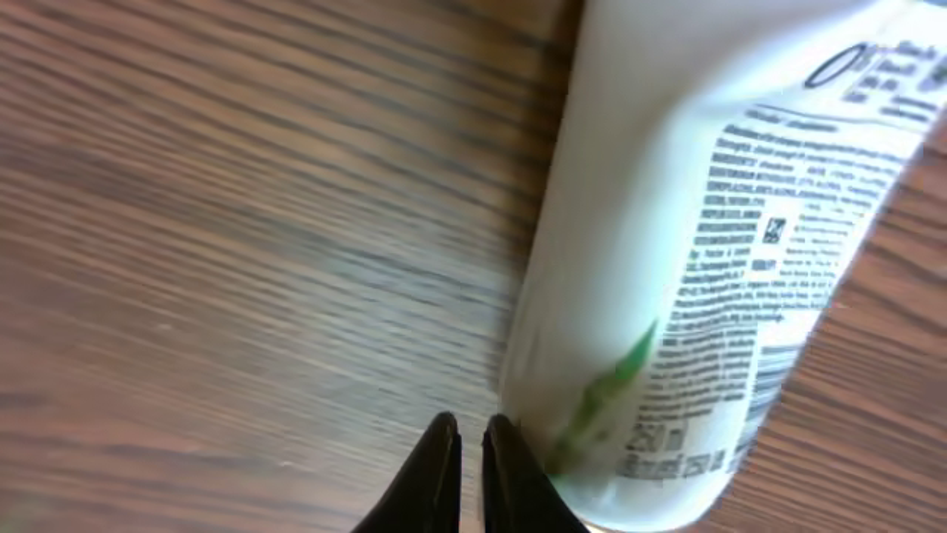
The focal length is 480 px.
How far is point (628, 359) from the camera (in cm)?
9.4
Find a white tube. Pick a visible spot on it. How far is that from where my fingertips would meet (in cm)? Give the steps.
Where the fingertips would meet: pixel (468, 441), depth ≈ 9.5 cm
White tube: pixel (696, 252), depth ≈ 9.2 cm
Forward = object depth − fingertip depth = 9.2 − 9.5 = -0.3 cm
Right of the fingertips ≈ 4.4 cm
Down from the fingertips ≈ -3.7 cm
Straight-line distance = √(forward² + right² + down²) = √((-0.3)² + 4.4² + (-3.7)²) = 5.8 cm
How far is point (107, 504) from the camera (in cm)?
18.3
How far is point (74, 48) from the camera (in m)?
0.104
